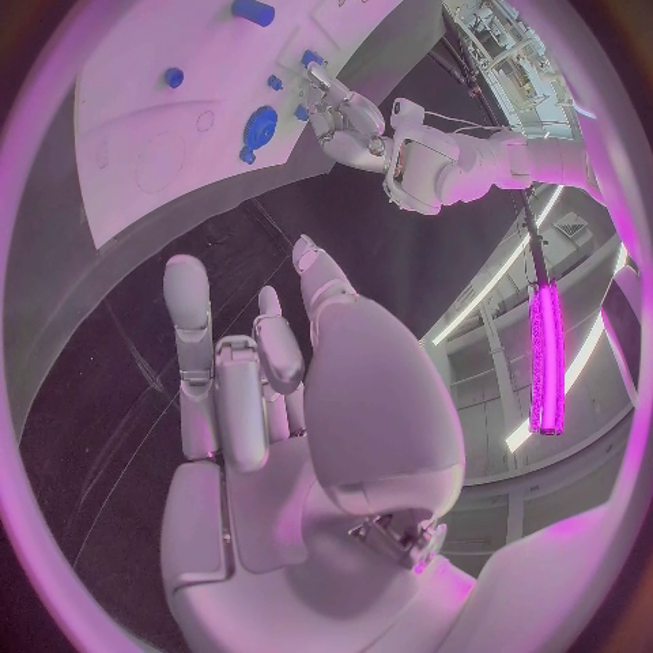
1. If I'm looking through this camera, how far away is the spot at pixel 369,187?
Approximately 86.9 cm.
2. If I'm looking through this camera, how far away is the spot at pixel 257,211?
Approximately 86.2 cm.
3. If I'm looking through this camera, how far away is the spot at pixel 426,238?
Approximately 95.3 cm.
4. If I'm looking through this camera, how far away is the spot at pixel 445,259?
Approximately 98.4 cm.
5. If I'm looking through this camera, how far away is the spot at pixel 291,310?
Approximately 89.6 cm.
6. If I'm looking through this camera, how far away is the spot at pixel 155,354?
Approximately 49.8 cm.
